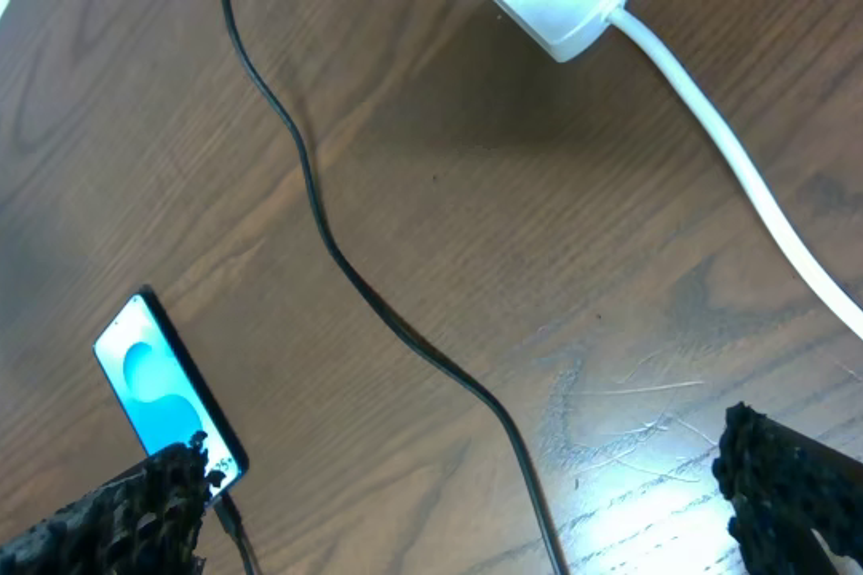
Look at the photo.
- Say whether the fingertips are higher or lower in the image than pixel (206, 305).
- The fingertips are lower in the image.
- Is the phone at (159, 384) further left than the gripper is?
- Yes
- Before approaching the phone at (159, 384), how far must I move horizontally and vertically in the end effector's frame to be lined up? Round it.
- Go 8 inches to the left and 6 inches down.
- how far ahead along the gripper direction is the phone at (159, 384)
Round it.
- 9 inches or so.
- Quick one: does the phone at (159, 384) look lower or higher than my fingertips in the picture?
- In the picture, the phone at (159, 384) appears higher than the fingertips.
